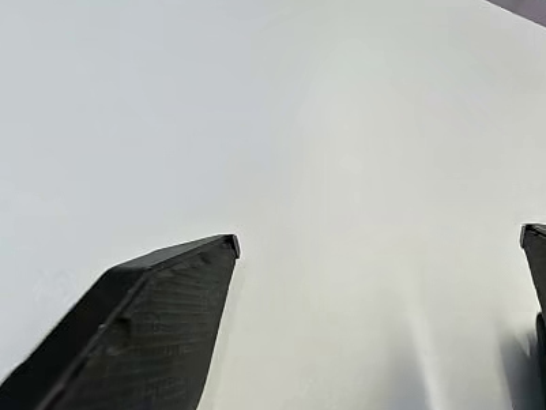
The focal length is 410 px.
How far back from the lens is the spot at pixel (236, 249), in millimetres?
Approx. 118 mm
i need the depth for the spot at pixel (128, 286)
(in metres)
Approx. 0.069 m
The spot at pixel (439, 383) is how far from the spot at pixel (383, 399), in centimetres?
Approx. 2.0 cm
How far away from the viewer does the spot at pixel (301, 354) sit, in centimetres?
Approx. 10.8 cm
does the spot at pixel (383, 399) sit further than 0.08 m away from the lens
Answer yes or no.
Yes
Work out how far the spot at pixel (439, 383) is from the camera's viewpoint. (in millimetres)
Approx. 111 mm
